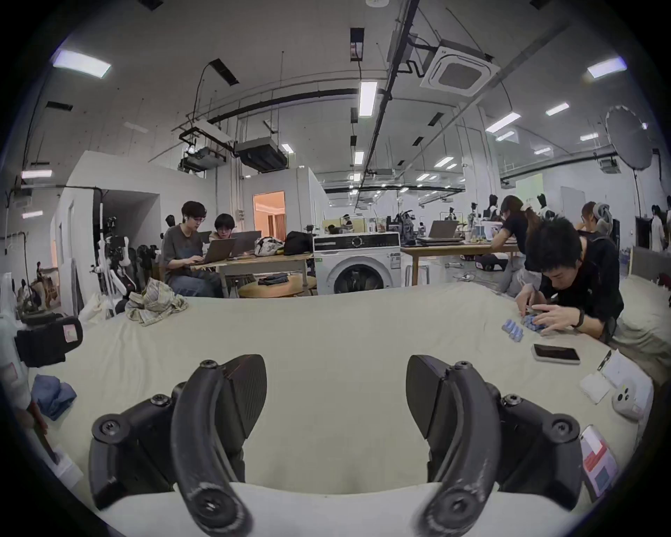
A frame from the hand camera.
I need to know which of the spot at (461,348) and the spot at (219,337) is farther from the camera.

the spot at (219,337)

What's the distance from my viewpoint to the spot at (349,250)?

about 1.29 m

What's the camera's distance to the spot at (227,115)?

about 3.01 m

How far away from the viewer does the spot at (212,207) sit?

about 5.24 m

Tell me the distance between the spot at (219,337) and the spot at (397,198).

about 8.14 m

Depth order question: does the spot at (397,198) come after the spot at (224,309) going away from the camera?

yes

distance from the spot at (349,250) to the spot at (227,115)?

about 4.32 m

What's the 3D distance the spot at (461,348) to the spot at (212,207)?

about 6.71 m

